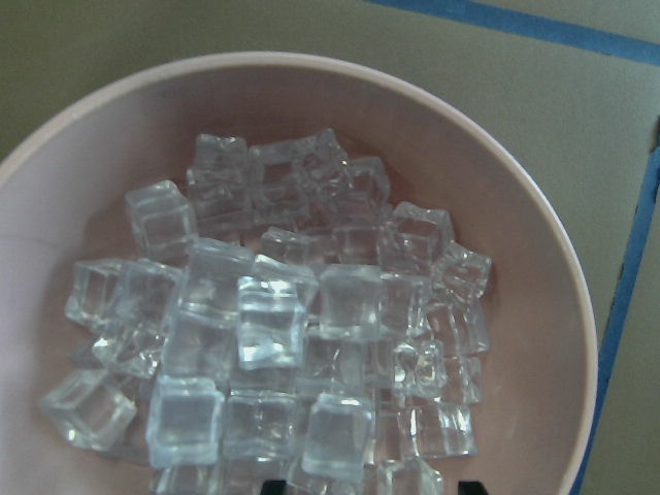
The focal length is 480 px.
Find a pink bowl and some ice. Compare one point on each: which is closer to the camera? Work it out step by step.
Pink bowl: at (125, 138), depth ≈ 14.8 cm
Ice: at (88, 407), depth ≈ 17.9 cm
Comparison: 14.8 < 17.9
Closer to the camera: pink bowl
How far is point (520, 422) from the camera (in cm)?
17.9
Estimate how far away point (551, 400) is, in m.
0.17
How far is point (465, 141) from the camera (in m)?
0.14
